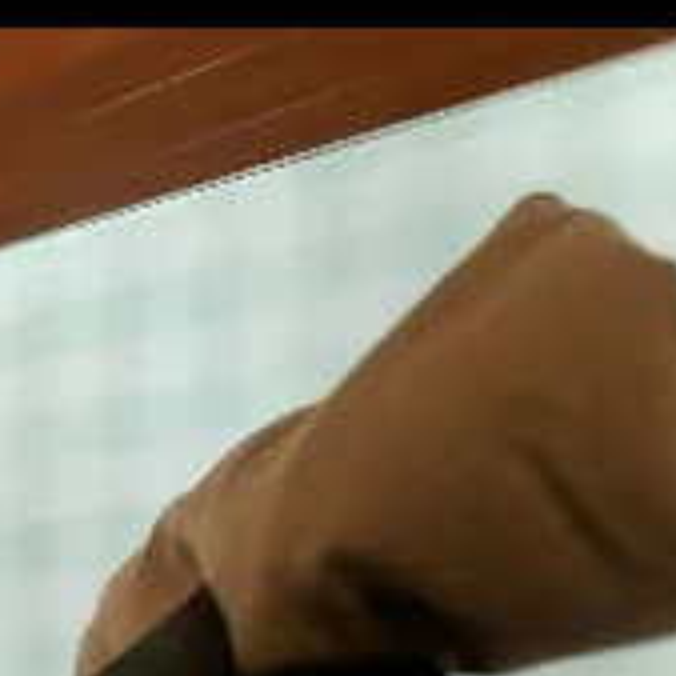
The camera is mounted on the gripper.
What's the distance from my viewpoint to the surface at column 302, row 202, in inches? Answer: 24.0 inches
Find out if the surface at column 478, row 142 is farther than 50 inches from the camera
(yes/no) Answer: no
From where the camera sits, does the surface at column 630, row 142 lie nearer than the surface at column 146, row 442? (yes/no) Answer: yes
Tell me how far into the scene the surface at column 378, row 302 sits, measured from the camera. In inches, please. Answer: 22.6 inches
how far away is the surface at column 642, row 194 from the camera in this shot
In inches, please. Answer: 20.7 inches
distance camera the surface at column 618, row 134
In inches, please. Answer: 21.2 inches
Give me the direct distance from the surface at column 302, row 202 to the surface at column 642, row 194. In inches, please. Answer: 8.1 inches
